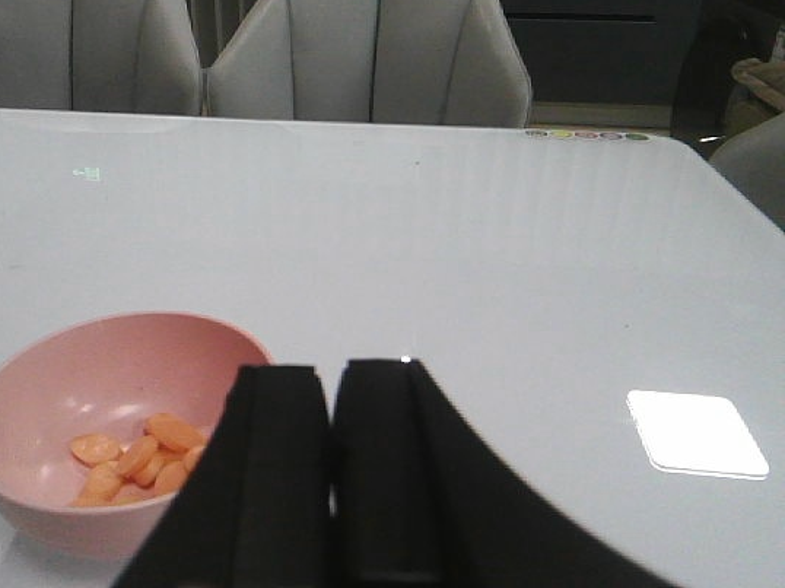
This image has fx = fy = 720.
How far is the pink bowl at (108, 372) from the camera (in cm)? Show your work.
Physical size ≈ 12.6 cm
Edge pixels: (17, 527), (168, 312)
Apparent size = sqrt((168 - 17)^2 + (527 - 312)^2) = 263 px
Depth = focal length * physical size / apparent size = 720 * 12.6 / 263 = 34.5 cm
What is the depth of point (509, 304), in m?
0.504
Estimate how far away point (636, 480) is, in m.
0.355
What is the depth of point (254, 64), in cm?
110.3
